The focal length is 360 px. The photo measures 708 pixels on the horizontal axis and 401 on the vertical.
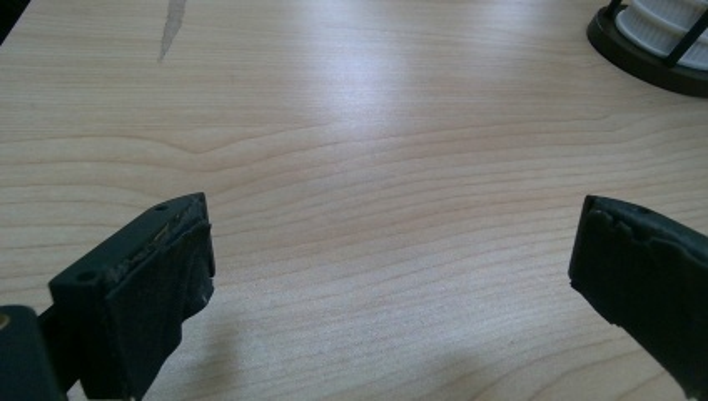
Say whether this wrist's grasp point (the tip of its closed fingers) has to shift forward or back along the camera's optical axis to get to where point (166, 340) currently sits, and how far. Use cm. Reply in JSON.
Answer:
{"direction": "back", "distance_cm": 4.2}

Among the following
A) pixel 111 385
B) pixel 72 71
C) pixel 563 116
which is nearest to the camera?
pixel 111 385

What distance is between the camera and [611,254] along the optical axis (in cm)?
7.5

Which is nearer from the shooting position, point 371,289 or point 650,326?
point 650,326

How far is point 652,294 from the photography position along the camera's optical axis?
0.068m

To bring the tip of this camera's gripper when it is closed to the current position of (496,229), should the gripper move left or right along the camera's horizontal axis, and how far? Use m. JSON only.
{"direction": "right", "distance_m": 0.046}

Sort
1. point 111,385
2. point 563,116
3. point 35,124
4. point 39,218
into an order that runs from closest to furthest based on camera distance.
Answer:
1. point 111,385
2. point 39,218
3. point 35,124
4. point 563,116

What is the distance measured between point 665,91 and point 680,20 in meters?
0.041

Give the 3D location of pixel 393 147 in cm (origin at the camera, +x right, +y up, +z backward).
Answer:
(1.8, 2.4, -16.4)

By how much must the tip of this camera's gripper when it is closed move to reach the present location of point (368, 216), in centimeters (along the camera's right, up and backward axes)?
(-0.4, -0.4, -2.7)

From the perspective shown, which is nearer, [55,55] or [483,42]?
[55,55]

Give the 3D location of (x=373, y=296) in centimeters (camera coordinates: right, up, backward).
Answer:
(0.6, -3.1, -11.8)

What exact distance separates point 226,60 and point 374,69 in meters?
0.079

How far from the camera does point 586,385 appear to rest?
0.110 metres

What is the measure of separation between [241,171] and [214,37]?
0.336 ft

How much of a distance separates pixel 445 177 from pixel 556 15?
22.4 centimetres

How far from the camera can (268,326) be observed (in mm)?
108

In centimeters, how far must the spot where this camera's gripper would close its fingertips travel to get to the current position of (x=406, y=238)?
2.7

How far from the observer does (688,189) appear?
174 millimetres

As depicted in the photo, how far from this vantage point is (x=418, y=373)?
105 mm

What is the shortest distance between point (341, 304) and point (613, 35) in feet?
0.880

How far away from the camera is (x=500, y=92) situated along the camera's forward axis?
8.05 inches

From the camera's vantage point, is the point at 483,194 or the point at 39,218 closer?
the point at 39,218

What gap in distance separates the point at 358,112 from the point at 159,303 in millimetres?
131

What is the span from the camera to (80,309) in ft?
0.175

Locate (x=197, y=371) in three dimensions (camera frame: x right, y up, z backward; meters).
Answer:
(-0.042, -0.046, -0.098)

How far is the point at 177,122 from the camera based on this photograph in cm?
15.5
